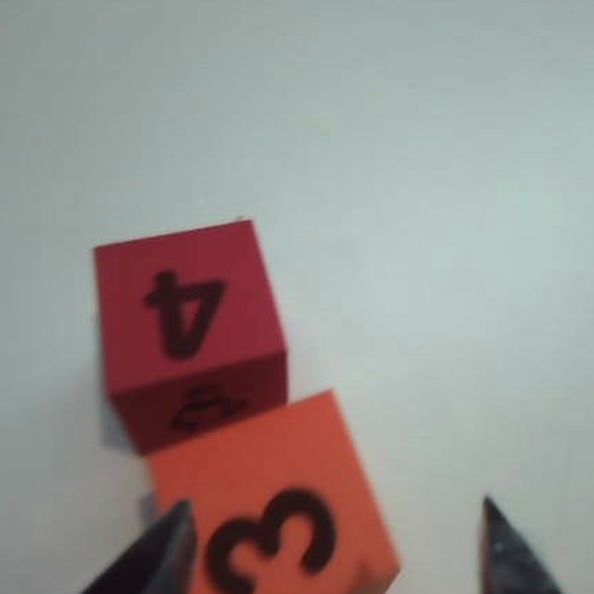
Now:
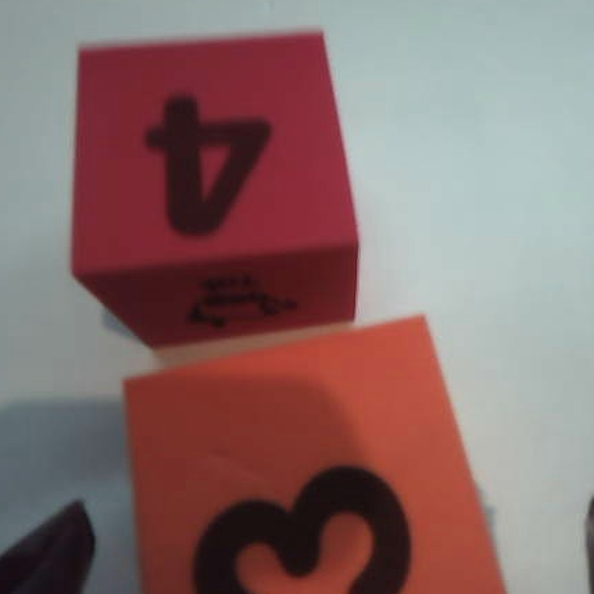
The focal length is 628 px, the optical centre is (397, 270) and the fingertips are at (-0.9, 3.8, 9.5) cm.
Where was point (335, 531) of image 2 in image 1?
[288, 528]
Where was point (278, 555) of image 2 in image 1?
[254, 548]
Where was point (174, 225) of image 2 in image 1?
[167, 354]
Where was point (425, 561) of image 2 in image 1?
[344, 537]
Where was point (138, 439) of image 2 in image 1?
[162, 489]
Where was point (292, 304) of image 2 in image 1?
[244, 403]
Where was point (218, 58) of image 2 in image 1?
[186, 245]
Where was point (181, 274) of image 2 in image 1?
[174, 386]
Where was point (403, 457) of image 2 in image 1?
[325, 477]
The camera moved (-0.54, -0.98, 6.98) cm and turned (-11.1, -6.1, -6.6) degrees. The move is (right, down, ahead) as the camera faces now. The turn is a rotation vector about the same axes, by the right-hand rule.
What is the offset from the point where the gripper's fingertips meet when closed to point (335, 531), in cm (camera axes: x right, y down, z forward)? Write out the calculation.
In image 1: (288, 528)
Lens distortion: small
Corrected for the turn = (288, 528) rotated by (11.1, 6.1, 6.6) degrees = (340, 383)
Disparity in y = 383 - 531 = -148 px
Pixels from centre = 383 - 270 = 113 px
Depth = (focal length · move down - pixels from centre · move ahead) / disparity = (628 · (-0.98) - 113 · 6.98) / (-148) = (-615.44 - 788.74) / (-148) = -1404.18 / (-148) = 9.5 cm
Right of the camera = (x - centre x) · depth / focal length = (335 - 397) · 9.5 / 628 = -0.9 cm
Down from the camera = (y - centre y) · depth / focal length = (531 - 270) · 9.5 / 628 = 3.9 cm
Offset = (right, down, depth) - fingertips = (-0.9, 3.9, 9.5) - (-0.9, 3.8, 9.5) = (0.0, 0.1, 0.0) cm
Would closing now pinch that exact spot? yes
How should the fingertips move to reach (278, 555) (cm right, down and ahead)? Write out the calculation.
In image 1: (254, 548)
Lens distortion: small
Corrected for the turn = (254, 548) rotated by (11.1, 6.1, 6.6) degrees = (308, 396)
Disparity in y = 396 - 555 = -159 px
Pixels from centre = 396 - 270 = 126 px
Depth = (focal length · move down - pixels from centre · move ahead) / disparity = (628 · (-0.98) - 126 · 6.98) / (-159) = (-615.44 - 879.48) / (-159) = -1494.92 / (-159) = 9.4 cm
Right of the camera = (x - centre x) · depth / focal length = (278 - 397) · 9.4 / 628 = -1.8 cm
Down from the camera = (y - centre y) · depth / focal length = (555 - 270) · 9.4 / 628 = 4.3 cm
Offset = (right, down, depth) - fingertips = (-1.8, 4.3, 9.4) - (-0.9, 3.8, 9.5) = (-0.9, 0.5, -0.1) cm
Would closing now pinch that exact spot? yes
